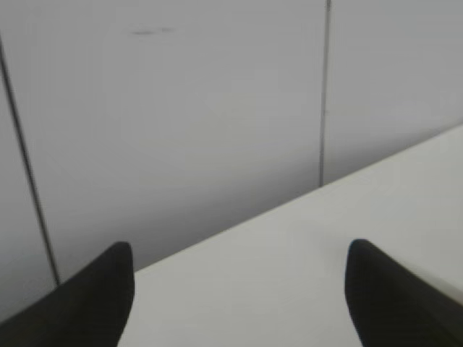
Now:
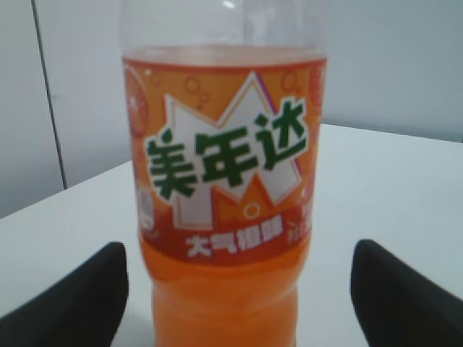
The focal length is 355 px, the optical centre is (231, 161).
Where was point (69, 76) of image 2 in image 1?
[337, 92]
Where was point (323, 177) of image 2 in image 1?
out of view
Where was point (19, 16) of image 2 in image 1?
[316, 50]
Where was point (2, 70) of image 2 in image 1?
[301, 90]
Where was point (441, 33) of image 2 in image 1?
out of view
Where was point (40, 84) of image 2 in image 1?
[319, 98]
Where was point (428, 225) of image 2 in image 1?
out of view
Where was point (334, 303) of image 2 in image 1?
out of view
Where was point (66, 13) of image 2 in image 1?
[343, 44]
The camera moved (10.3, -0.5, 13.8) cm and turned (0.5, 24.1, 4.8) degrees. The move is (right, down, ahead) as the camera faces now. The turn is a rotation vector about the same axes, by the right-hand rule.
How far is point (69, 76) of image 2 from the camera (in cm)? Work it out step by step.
Same point in image 1: (337, 92)
Lens distortion: small
With the camera's turn undone = (337, 92) rotated by (-0.5, -24.1, -4.8) degrees = (179, 95)
Shift in x = 179 - 69 = 110 px
Pixels from centre = 179 - 231 = -52 px
Depth = (focal length * move right - pixels from centre * move ahead) / shift = (355 * 10.3 - (-52) * 13.8) / 110 = (3656.5 - (-717.6)) / 110 = 4374.1 / 110 = 39.8 cm
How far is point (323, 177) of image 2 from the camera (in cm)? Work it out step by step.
Same point in image 1: out of view, so can't triangulate
Estimated depth: about 41.2 cm
